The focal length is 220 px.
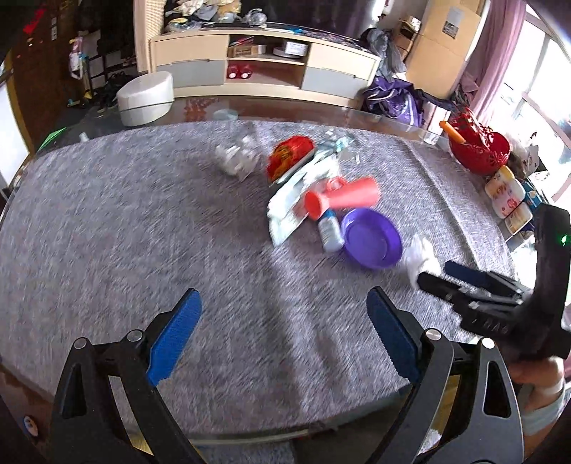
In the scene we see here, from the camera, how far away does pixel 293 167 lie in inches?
8.16

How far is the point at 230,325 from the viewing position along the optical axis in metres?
0.160

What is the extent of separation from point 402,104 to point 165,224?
1.657 meters

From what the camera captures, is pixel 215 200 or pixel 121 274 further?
pixel 215 200

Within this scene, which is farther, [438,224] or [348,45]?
[348,45]

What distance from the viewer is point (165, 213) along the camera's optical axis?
0.206 meters

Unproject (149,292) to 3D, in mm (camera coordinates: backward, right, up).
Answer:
(-160, -120, -54)

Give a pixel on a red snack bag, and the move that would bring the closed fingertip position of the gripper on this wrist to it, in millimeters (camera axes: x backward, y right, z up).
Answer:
[289, 155], offset (-93, 3, 113)

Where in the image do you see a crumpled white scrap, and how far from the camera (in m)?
(237, 159), 0.237 m

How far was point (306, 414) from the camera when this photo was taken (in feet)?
0.413

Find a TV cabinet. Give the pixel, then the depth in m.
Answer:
(264,67), 1.306 m

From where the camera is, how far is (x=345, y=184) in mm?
232

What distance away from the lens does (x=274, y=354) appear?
0.152 meters

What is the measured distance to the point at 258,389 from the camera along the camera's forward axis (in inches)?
5.28

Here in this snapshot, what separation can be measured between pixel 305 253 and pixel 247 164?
4.66 inches

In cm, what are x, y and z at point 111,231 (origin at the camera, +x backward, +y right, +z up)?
(-18.2, -18.7, -0.1)

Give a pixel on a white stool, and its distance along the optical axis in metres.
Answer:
(144, 97), 0.731 metres

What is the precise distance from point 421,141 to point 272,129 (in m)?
0.370

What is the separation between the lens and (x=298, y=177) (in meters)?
0.207

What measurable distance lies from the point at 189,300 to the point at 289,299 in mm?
101

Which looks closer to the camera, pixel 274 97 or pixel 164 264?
pixel 164 264
